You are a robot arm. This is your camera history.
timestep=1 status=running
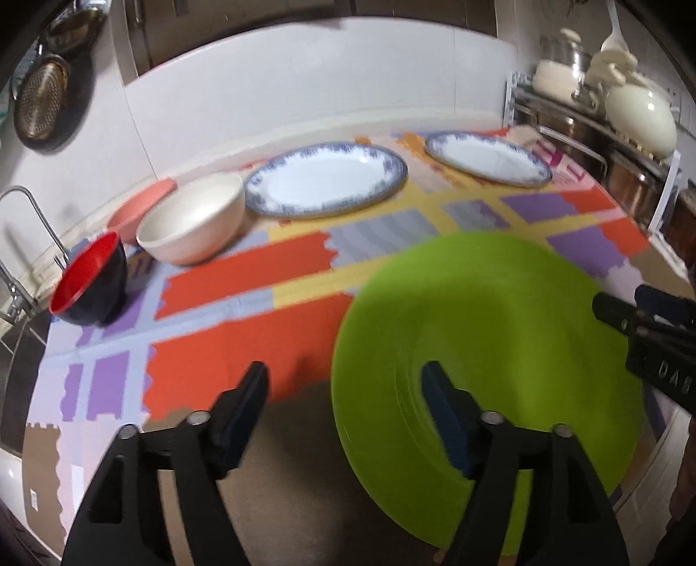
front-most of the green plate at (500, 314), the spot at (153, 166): The green plate at (500, 314).
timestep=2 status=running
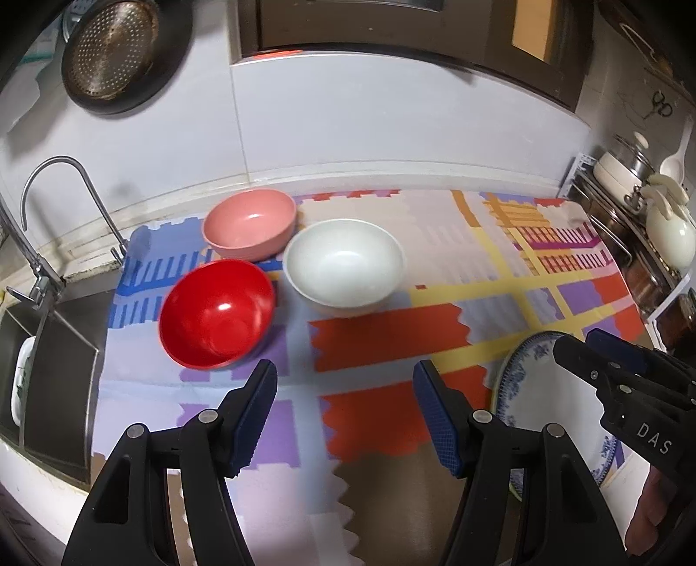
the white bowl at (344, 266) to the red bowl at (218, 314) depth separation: 6.6 cm.
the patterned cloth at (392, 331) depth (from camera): 28.5 cm.
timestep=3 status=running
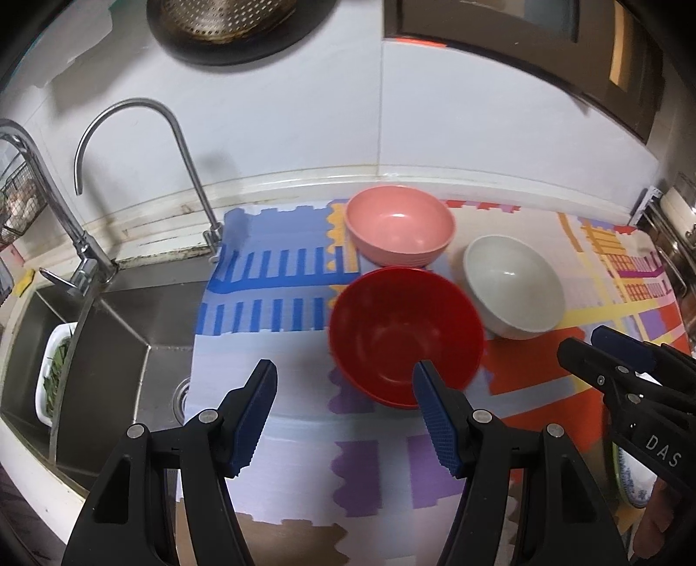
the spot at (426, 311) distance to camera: 23.3 cm.
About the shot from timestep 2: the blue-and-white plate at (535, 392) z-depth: 22.2 cm.
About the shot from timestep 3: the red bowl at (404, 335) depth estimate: 24.1 cm.
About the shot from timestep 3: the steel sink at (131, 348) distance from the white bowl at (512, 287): 66.0 cm.
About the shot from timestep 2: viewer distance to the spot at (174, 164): 32.1 cm.
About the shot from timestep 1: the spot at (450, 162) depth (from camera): 31.9 cm.
